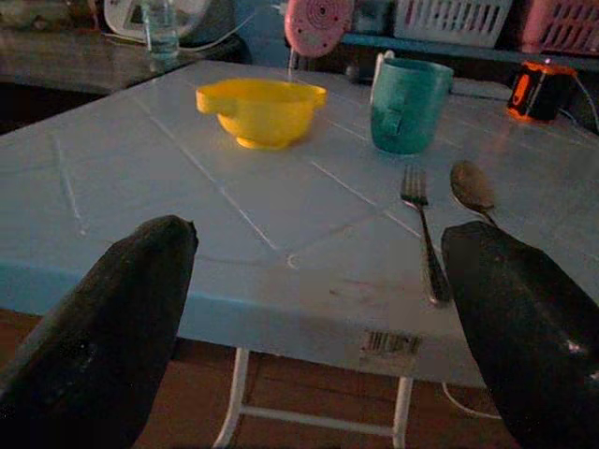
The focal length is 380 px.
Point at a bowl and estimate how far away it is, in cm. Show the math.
Position in the image: (259, 111)
Endpoints: (198, 110), (313, 116)
Span in pixels = √((313 - 198)² + (116 - 110)²) = 115 px
Physical span ≈ 11.1 cm
Distance from the camera = focal length × physical span / span in pixels = 380 × 11.1 / 115 = 36.7 cm
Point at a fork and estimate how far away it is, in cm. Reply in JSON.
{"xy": [433, 271], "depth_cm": 22.9}
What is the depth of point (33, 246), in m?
0.22
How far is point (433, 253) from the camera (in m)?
0.25
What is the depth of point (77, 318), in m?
0.06
